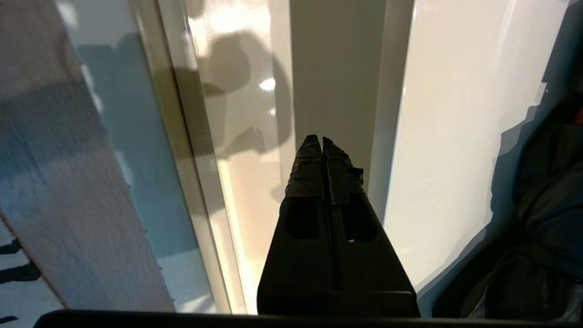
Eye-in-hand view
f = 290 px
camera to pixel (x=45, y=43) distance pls ~16.3 inches
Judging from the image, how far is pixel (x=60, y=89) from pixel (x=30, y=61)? ~1.9 inches
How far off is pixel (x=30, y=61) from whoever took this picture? ~16.5 inches
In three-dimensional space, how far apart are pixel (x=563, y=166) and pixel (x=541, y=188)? ~0.6 inches
